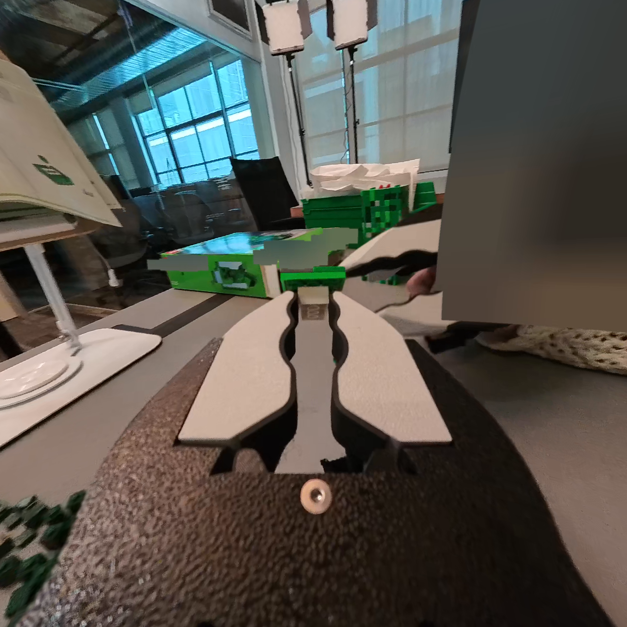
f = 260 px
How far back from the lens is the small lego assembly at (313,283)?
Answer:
0.133 m.
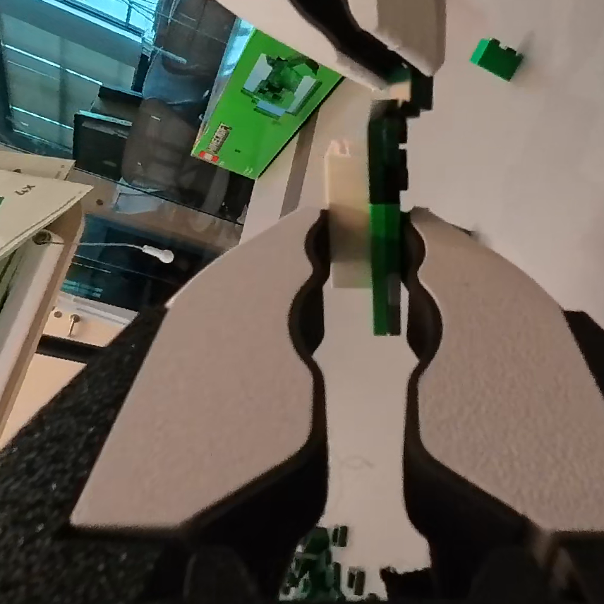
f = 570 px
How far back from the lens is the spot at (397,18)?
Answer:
0.117 m.
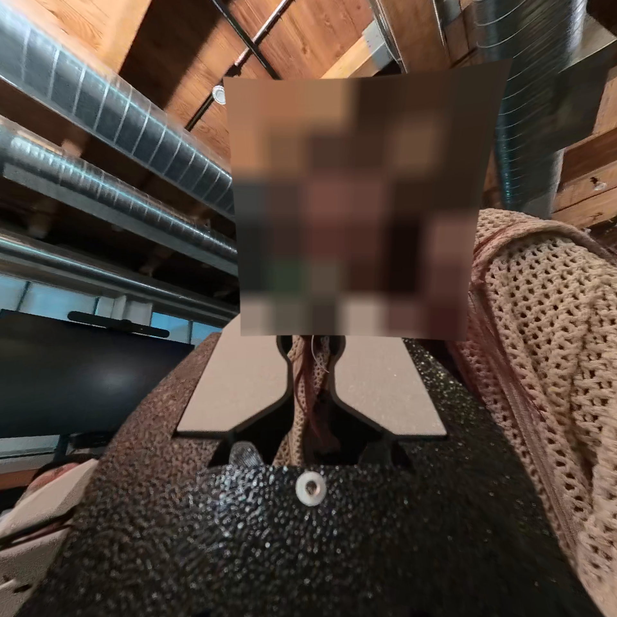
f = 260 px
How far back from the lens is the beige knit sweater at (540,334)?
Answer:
0.192 m.
